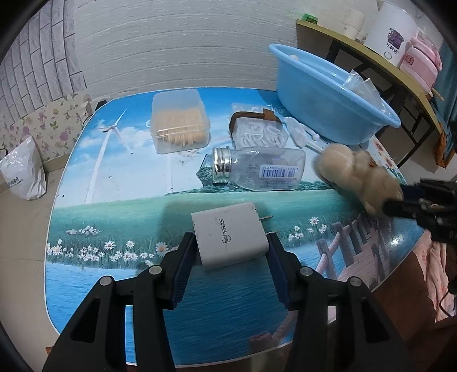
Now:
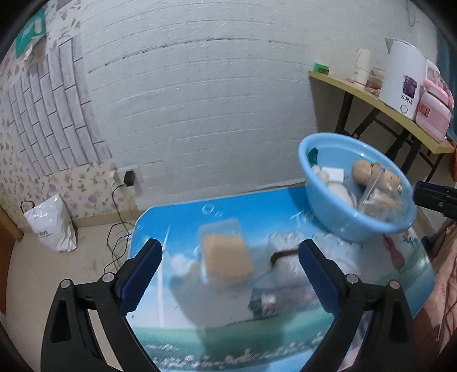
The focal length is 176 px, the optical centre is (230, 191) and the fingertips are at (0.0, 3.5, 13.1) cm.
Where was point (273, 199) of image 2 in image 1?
[241, 93]
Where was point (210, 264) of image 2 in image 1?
[157, 124]
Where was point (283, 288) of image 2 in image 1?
[242, 149]
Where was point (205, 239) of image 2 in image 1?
[158, 104]
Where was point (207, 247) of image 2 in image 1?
[158, 110]
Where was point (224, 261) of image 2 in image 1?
[174, 121]
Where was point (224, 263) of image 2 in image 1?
[173, 123]
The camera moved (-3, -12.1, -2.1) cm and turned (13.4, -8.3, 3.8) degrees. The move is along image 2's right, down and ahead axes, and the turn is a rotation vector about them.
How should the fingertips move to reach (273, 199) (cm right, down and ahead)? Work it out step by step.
Match in image 1: (241, 93)
Lens distortion: too large to triangulate
Estimated depth ≈ 31.8 cm
Right of the camera ≈ 8.0 cm
Down from the camera ≈ 1.5 cm
Offset = (right, down, depth) - fingertips = (8.0, 1.5, 31.8) - (0.0, 3.5, 13.1) = (8.0, -2.0, 18.7) cm
Between the fingers? no
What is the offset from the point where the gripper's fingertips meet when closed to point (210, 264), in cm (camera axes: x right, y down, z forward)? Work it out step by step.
Match in image 1: (157, 124)
Lens distortion: too large to triangulate
Estimated depth ≈ 22.2 cm
Right of the camera ≈ -2.7 cm
Down from the camera ≈ 9.8 cm
Offset = (right, down, depth) - fingertips = (-2.7, 9.8, 22.2) - (0.0, 3.5, 13.1) = (-2.7, 6.3, 9.1) cm
Between the fingers? no
